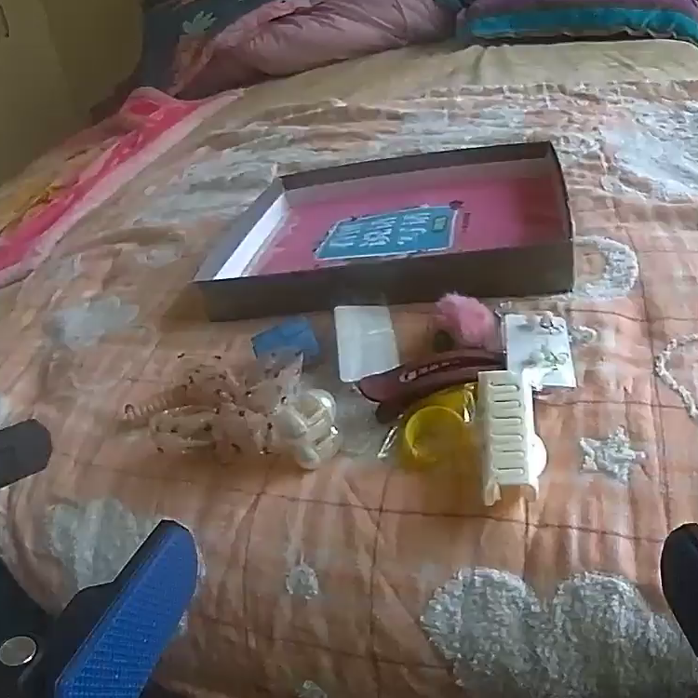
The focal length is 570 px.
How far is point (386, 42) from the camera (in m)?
1.349
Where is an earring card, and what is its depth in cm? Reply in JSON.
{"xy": [540, 341], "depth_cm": 34.8}
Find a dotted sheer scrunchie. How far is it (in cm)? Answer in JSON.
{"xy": [220, 416], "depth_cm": 32.9}
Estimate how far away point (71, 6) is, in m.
2.046
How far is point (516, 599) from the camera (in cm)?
25.7
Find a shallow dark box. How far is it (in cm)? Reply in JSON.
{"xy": [379, 292], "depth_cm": 41.4}
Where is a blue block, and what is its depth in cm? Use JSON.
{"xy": [286, 338], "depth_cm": 38.0}
